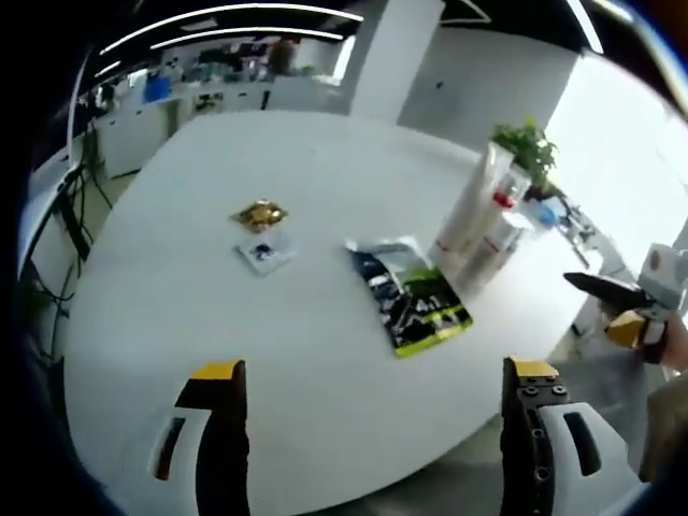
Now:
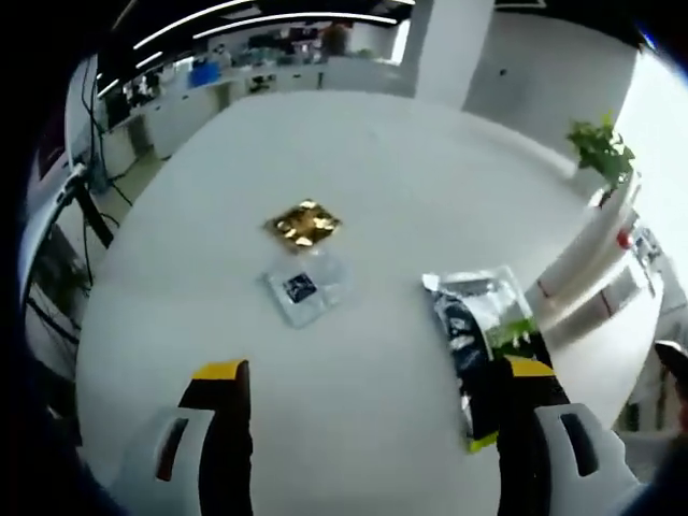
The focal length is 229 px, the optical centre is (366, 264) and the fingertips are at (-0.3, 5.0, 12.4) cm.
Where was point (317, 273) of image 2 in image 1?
[274, 243]
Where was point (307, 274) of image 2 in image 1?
[268, 244]
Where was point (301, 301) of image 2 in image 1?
[264, 259]
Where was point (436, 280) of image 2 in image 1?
[355, 243]
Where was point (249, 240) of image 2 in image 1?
[220, 227]
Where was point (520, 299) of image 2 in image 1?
[424, 255]
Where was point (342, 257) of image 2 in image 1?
[291, 233]
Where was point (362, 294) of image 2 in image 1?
[305, 253]
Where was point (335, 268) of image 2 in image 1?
[286, 240]
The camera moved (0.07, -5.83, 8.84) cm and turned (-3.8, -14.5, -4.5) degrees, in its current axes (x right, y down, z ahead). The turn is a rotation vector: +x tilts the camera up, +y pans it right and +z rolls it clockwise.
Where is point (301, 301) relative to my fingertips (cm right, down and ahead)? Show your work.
In image 1: (264, 259)
Lens distortion: small
Without the rotation = (264, 259) rotated by (3.8, 14.5, 4.5) degrees = (329, 239)
Disparity in y = 239 - 301 = -62 px
Pixels from centre = 239 - 264 = -25 px
Depth = (focal length * move down - pixels from centre * move ahead) / disparity = (229 * (-5.83) - (-25) * 8.84) / (-62) = (-1335.07 - (-221)) / (-62) = -1114.07 / (-62) = 18.0 cm
Right of the camera ~ -5.3 cm
Down from the camera ~ 3.0 cm
Offset = (right, down, depth) - fingertips = (-5.3, 3.0, 18.0) - (-0.3, 5.0, 12.4) = (-5.0, -2.0, 5.6) cm
If I closed now, would that point be between the fingertips? no
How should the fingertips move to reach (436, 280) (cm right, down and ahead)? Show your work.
In image 1: (355, 243)
Lens distortion: small
Without the rotation = (355, 243) rotated by (3.8, 14.5, 4.5) degrees = (416, 228)
Disparity in y = 228 - 280 = -52 px
Pixels from centre = 228 - 264 = -36 px
Depth = (focal length * move down - pixels from centre * move ahead) / disparity = (229 * (-5.83) - (-36) * 8.84) / (-52) = (-1335.07 - (-318.24)) / (-52) = -1016.83 / (-52) = 19.6 cm
Right of the camera ~ 6.3 cm
Down from the camera ~ 1.3 cm
Offset = (right, down, depth) - fingertips = (6.3, 1.3, 19.6) - (-0.3, 5.0, 12.4) = (6.6, -3.7, 7.2) cm
If I closed now, would that point be between the fingertips? no
